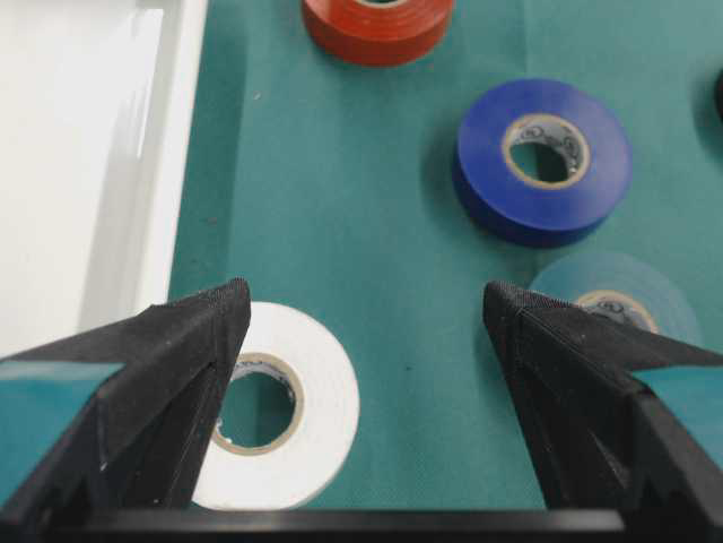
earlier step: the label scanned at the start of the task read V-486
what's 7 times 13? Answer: 91
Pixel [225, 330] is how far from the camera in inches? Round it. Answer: Around 6 in.
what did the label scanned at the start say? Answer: V-486
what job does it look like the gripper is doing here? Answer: probably picking up tape rolls
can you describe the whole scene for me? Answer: several rolls of tape, including red, blue, white and a pale blue one, are lying on a dark green surface. a white tray or bin sits along the left side. two dark gripper fingers reach in from the bottom of the view.
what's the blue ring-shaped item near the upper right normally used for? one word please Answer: insulating
